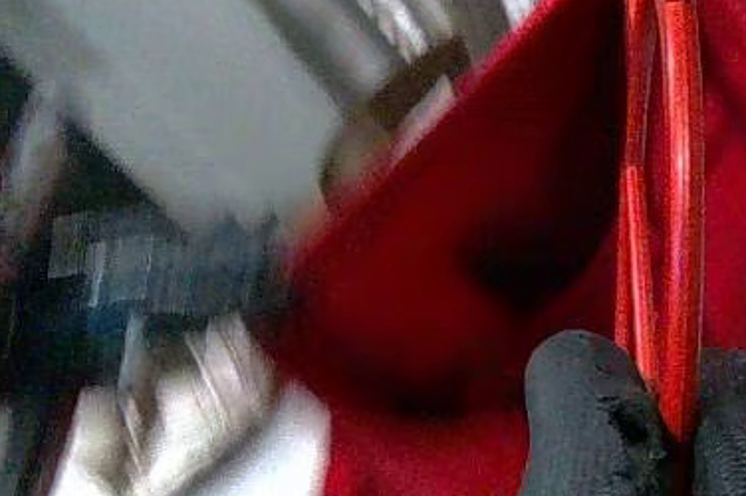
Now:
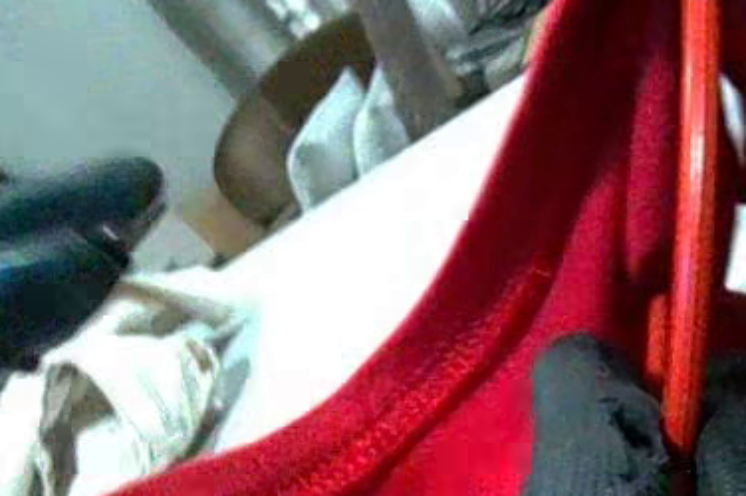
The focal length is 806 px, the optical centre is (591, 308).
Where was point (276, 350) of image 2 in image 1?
hidden
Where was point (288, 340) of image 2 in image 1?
hidden
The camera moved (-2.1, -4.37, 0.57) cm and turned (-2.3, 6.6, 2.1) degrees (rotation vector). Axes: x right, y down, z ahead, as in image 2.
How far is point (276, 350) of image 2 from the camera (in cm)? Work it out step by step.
In image 1: hidden, so can't triangulate
Depth ≈ 65.8 cm
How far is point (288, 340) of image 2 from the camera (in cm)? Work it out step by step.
In image 1: hidden, so can't triangulate
Depth ≈ 65.5 cm
